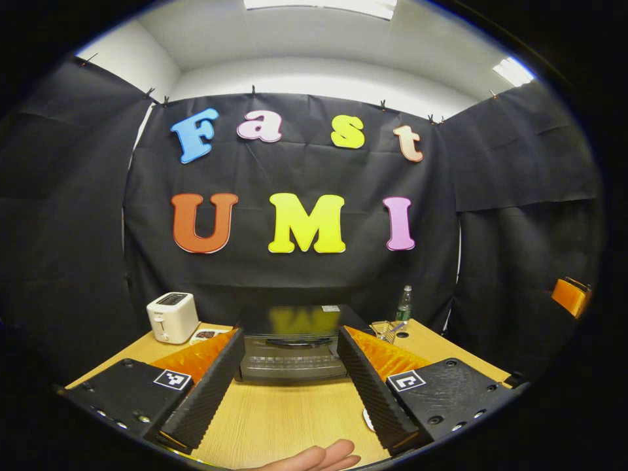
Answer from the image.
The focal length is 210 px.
If I'm looking through this camera, how far away is pixel (216, 265)? Answer: 79.6 cm
Range to pixel (257, 349)? Answer: 35.9 cm
What's the distance from my viewpoint to pixel (311, 272)? Answer: 86.2 cm
Please estimate how far pixel (238, 279) lies from pixel (339, 210). Answer: 55.1 cm
How far would I have to move to get from pixel (257, 349) to pixel (311, 272) in a straight line? Answer: 52.1 cm
Estimate how far from the lens pixel (371, 273) is. Answer: 90.3 cm
Q: distance between pixel (470, 205) and pixel (371, 273)? Answer: 72.9 cm
How far is pixel (339, 210) from me, looking through this camera? Answer: 90.9 cm
